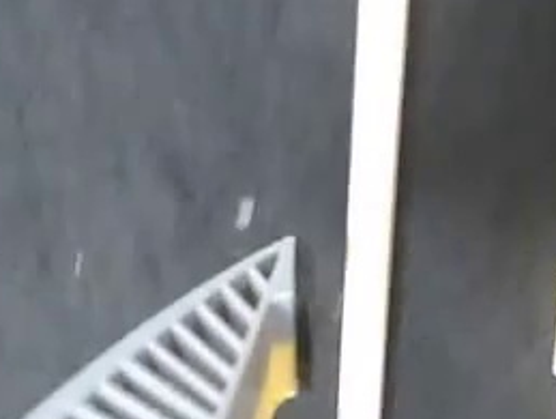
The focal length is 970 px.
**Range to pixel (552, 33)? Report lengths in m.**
about 0.118 meters

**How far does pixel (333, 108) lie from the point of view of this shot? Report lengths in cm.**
about 12.7 centimeters

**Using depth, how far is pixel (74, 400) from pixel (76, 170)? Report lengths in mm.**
about 45 millimeters

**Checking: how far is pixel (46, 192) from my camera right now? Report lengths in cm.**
about 14.1 centimeters

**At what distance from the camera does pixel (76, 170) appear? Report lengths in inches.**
about 5.5 inches

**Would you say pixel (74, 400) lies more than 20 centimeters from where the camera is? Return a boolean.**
false

